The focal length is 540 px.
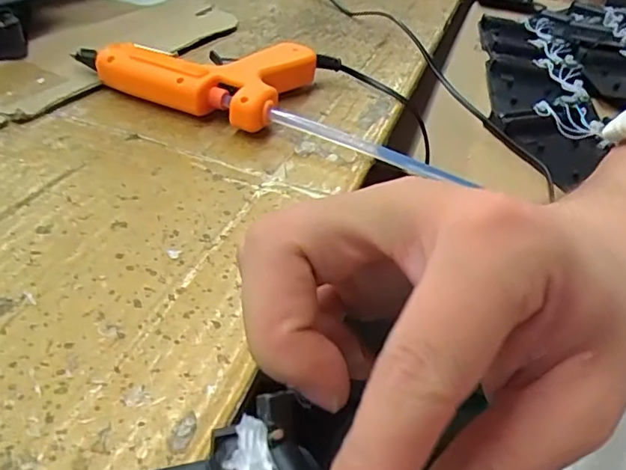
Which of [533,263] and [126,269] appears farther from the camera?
[126,269]

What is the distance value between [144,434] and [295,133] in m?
0.210

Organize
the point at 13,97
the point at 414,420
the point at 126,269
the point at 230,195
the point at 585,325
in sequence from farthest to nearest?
1. the point at 13,97
2. the point at 230,195
3. the point at 126,269
4. the point at 585,325
5. the point at 414,420

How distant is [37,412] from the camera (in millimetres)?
170

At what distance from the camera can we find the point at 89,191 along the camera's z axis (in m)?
0.263

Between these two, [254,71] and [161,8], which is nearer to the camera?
[254,71]

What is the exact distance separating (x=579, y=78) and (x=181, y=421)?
57.9cm

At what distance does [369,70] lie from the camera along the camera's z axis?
453 millimetres

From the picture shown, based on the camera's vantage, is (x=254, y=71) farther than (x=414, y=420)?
Yes

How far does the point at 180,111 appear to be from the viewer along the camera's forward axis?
338 mm

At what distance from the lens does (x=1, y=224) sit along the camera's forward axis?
23.6 centimetres

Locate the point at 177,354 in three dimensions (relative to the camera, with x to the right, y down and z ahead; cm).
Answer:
(-4.9, 4.3, 19.6)

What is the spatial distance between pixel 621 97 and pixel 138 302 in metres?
0.594

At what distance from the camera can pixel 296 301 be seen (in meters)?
0.122

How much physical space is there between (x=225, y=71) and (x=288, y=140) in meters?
0.059

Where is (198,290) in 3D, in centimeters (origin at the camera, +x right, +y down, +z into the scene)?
(-4.7, 2.3, 22.2)

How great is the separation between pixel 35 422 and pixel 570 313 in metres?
0.157

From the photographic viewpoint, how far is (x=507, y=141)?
1.586 ft

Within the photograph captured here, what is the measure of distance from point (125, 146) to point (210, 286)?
0.409ft

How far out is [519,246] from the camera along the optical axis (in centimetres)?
11.8

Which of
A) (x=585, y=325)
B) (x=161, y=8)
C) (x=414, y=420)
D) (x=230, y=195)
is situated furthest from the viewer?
(x=161, y=8)

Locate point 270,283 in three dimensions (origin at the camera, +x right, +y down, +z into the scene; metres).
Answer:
(-0.009, 0.011, 0.121)

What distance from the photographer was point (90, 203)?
0.839 ft
